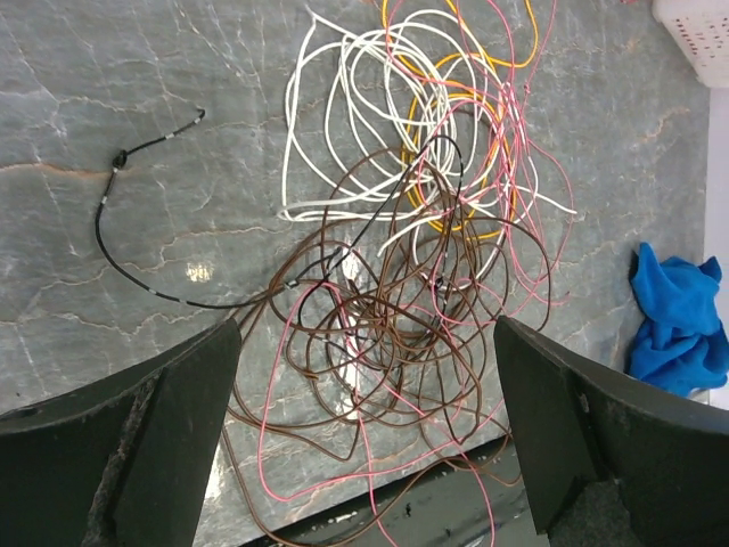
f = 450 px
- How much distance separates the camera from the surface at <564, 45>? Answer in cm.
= 39.0
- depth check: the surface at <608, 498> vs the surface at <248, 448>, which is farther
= surface at <248, 448>
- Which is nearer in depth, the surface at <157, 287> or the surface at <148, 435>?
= surface at <148, 435>
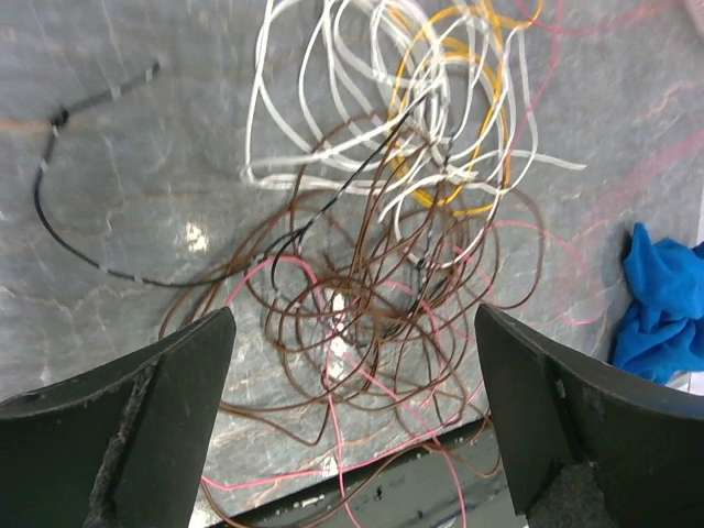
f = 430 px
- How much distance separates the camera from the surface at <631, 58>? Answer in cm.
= 42.4
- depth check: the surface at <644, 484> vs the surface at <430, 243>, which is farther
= surface at <430, 243>
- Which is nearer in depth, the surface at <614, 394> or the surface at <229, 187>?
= surface at <614, 394>
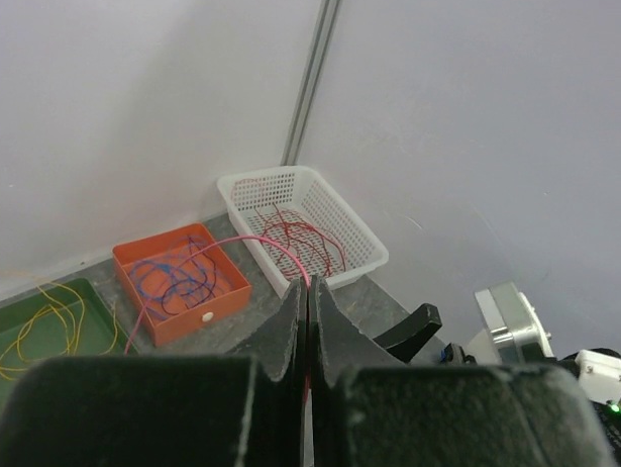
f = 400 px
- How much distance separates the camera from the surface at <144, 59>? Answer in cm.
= 60.7
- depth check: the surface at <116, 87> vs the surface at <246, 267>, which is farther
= surface at <246, 267>
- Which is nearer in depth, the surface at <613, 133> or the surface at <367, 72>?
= surface at <613, 133>
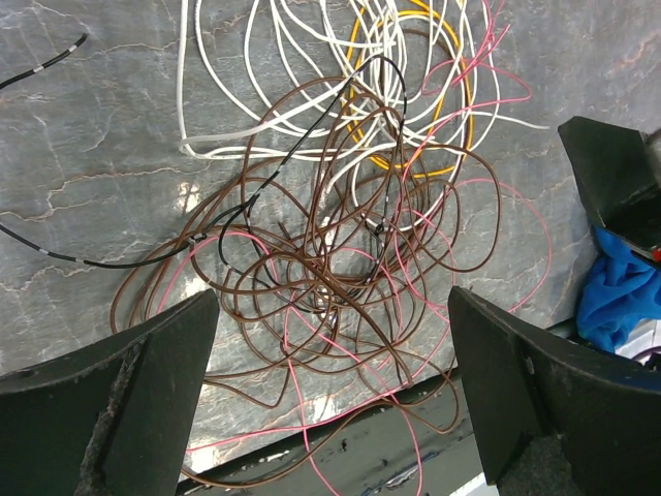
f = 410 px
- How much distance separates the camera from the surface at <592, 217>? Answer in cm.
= 27.2
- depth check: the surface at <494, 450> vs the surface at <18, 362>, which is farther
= surface at <18, 362>
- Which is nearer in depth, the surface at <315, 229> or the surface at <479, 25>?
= surface at <315, 229>
